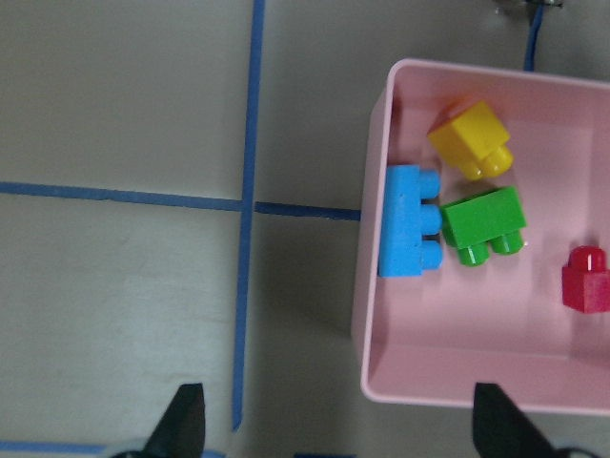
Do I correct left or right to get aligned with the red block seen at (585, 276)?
right
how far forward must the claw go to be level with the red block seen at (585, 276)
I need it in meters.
0.23m
